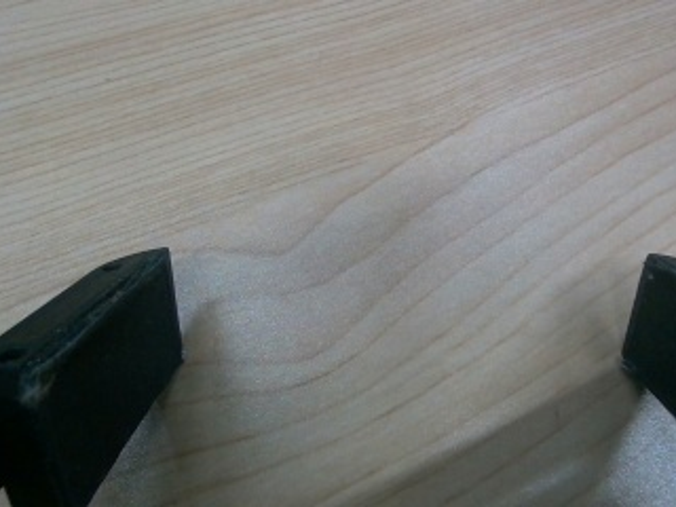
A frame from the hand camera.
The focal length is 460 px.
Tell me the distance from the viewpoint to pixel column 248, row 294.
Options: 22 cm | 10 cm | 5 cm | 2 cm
10 cm
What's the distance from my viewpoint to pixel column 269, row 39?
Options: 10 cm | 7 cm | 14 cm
14 cm
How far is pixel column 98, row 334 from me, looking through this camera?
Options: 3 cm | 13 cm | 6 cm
6 cm
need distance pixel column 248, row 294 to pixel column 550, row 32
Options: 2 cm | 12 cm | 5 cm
12 cm
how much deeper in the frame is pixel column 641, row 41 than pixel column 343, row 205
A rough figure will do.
2 cm
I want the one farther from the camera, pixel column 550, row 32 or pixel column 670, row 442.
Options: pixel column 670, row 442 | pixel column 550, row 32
pixel column 550, row 32
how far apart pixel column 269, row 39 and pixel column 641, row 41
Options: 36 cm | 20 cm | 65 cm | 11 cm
11 cm
